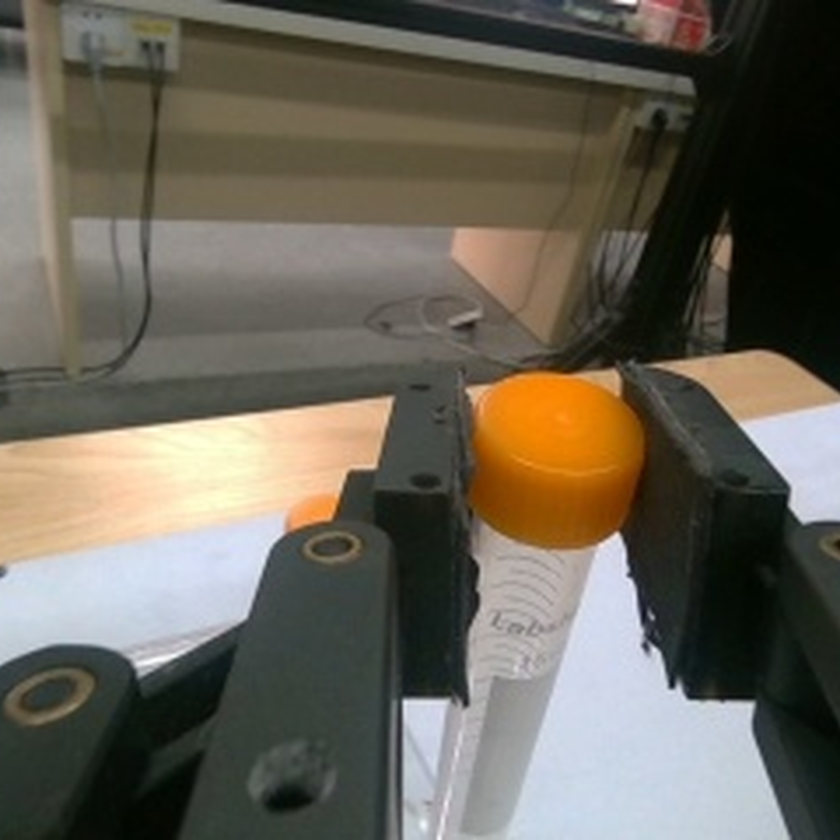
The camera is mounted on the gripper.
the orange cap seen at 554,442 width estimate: 1.9 centimeters
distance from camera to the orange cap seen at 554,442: 8.8 centimeters
